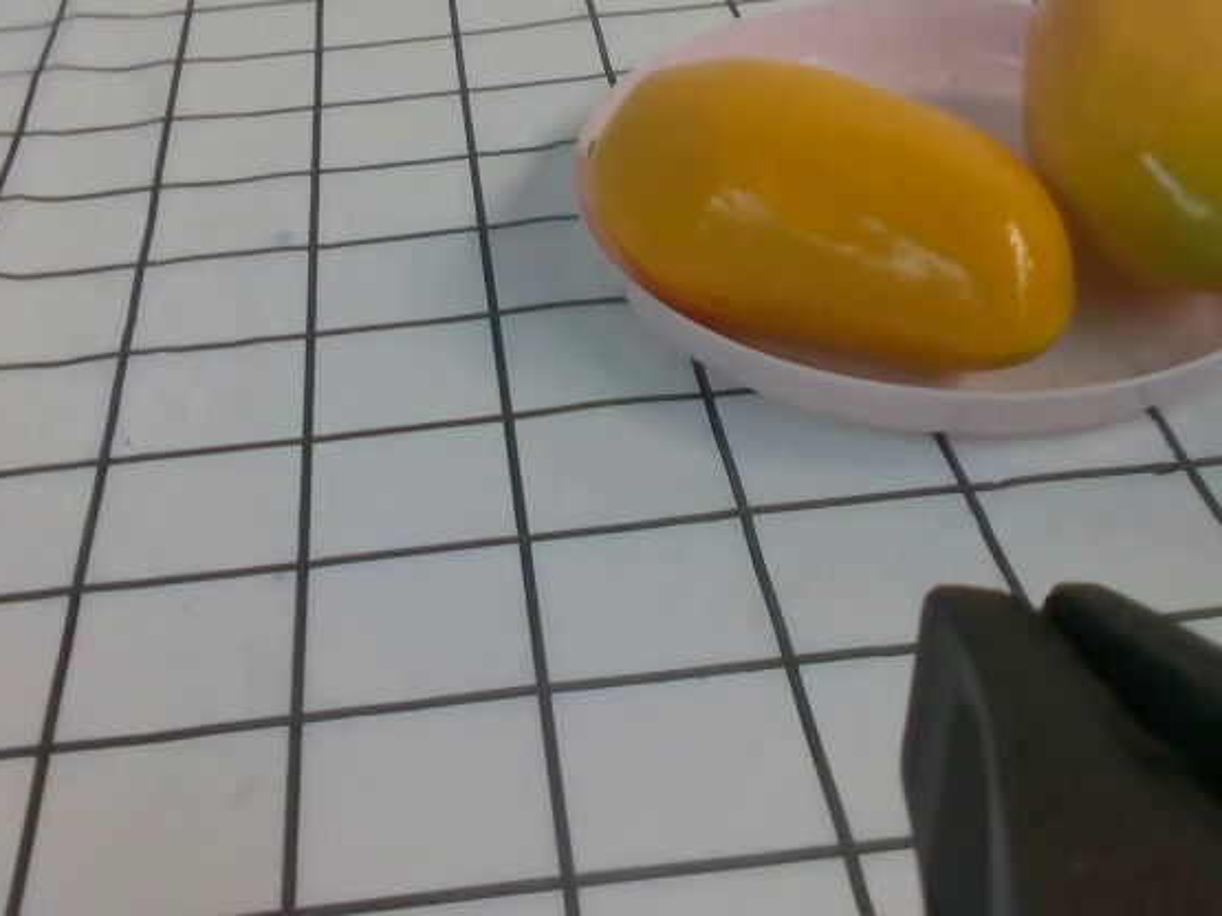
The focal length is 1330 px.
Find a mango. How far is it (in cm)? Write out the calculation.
Pixel: (789, 201)
Endpoints: (588, 167), (1068, 255)
Apparent span = √((1068 - 588)² + (255 - 167)²) = 488 px
True span ≈ 11.4 cm
Depth = focal length × true span / apparent span = 1330 × 11.4 / 488 = 31.1 cm
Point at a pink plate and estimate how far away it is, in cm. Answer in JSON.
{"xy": [1130, 353], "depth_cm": 31.1}
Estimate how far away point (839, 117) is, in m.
0.299
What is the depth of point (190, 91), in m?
0.448
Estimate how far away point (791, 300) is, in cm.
29.5
